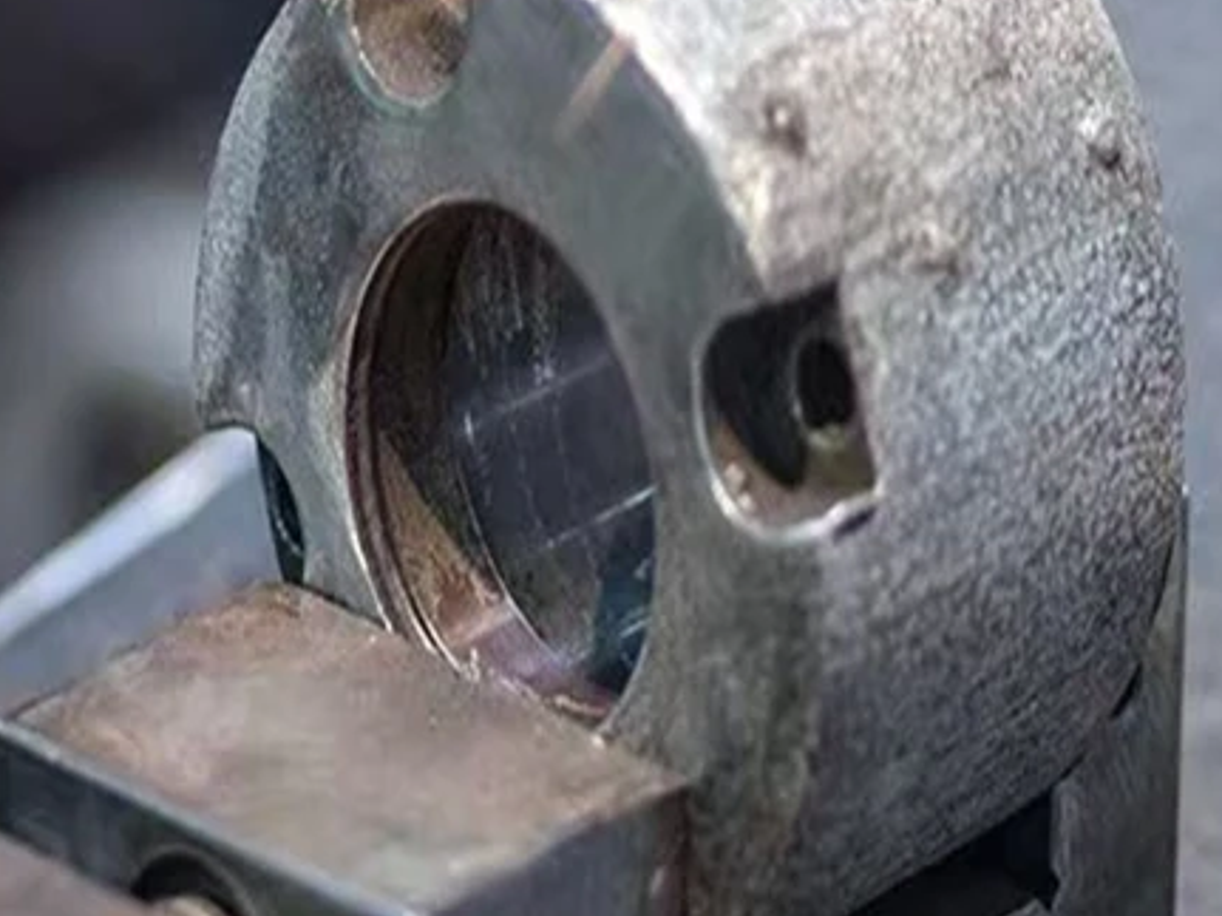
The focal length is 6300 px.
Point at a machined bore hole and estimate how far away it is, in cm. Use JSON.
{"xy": [503, 458], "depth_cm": 58.7}
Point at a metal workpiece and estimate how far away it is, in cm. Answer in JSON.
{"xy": [727, 327], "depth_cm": 54.3}
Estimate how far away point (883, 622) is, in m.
0.545
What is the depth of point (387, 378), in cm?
58.3
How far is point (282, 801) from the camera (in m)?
0.546
